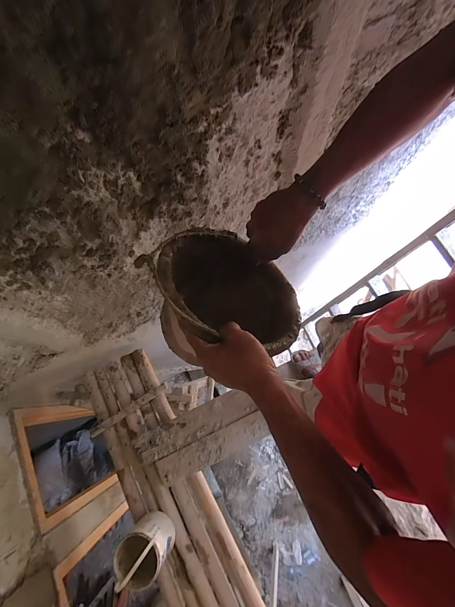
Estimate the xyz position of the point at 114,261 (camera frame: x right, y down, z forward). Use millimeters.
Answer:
(-329, -121, 828)

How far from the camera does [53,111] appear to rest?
16.72 inches

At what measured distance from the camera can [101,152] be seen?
20.72 inches

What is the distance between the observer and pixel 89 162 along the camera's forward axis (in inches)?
20.74

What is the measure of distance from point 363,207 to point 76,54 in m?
1.295

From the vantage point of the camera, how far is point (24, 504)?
3.674 ft

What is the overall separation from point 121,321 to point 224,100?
0.969m

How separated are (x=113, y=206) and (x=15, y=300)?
0.425m

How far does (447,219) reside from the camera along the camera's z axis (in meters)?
1.039

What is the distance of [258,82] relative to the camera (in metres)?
0.537

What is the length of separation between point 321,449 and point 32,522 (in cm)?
137.0

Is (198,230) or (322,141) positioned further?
(322,141)

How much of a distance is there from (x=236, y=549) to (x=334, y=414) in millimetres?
1179

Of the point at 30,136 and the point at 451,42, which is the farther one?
the point at 30,136

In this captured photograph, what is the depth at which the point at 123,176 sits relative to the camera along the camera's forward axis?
1.942ft

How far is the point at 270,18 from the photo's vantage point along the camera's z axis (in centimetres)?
44.4

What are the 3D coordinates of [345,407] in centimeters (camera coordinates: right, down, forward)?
(19.1, 16.8, 45.8)

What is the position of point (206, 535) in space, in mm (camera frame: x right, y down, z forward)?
(-94, 1041, 1273)

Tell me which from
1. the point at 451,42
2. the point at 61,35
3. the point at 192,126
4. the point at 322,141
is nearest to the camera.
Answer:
the point at 451,42

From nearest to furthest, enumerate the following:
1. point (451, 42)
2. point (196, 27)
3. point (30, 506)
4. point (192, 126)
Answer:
point (451, 42) < point (196, 27) < point (192, 126) < point (30, 506)

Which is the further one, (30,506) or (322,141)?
(30,506)

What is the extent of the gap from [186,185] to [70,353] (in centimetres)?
97.5

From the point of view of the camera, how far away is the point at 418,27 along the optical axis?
0.610 meters
